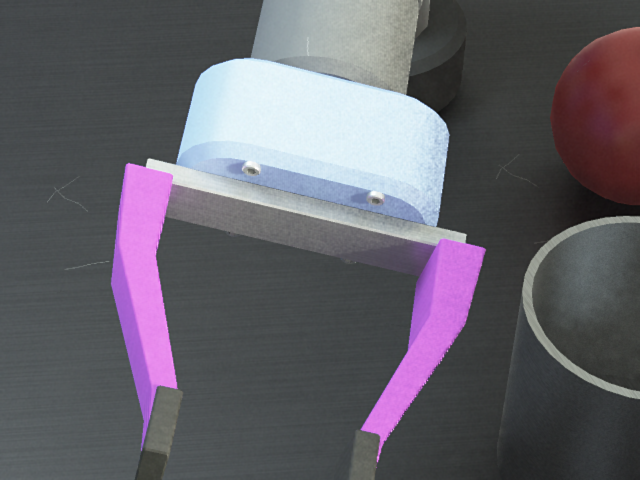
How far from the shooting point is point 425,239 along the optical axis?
0.396 metres

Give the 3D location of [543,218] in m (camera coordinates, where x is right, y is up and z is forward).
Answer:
(0.093, 0.009, 0.610)

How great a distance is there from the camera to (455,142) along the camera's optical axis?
2.111 feet

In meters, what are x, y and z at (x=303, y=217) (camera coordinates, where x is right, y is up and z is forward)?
(-0.004, 0.006, 0.394)

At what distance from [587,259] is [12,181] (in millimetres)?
255

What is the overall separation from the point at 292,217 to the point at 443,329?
5.1 cm

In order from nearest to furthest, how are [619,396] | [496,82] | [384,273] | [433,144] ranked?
1. [433,144]
2. [619,396]
3. [384,273]
4. [496,82]

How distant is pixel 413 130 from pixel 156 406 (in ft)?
0.344

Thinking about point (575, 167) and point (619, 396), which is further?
point (575, 167)

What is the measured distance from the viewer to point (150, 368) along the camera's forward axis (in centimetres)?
36.1

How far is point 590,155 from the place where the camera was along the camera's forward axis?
583mm

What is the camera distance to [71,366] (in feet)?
1.803

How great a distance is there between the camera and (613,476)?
18.26 inches

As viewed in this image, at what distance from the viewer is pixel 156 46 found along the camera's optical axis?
0.689 meters

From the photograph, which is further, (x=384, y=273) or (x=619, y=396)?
(x=384, y=273)

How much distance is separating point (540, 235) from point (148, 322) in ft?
0.895

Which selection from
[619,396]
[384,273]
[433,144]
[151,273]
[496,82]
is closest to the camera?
[151,273]

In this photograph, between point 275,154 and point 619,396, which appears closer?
point 275,154

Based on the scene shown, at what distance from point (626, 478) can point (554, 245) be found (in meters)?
0.078

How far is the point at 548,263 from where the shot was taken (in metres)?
0.484

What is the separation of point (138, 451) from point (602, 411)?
0.560 ft

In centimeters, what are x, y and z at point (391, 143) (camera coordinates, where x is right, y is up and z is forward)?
(1.9, 2.6, 39.3)

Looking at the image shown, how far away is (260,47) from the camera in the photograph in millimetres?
417
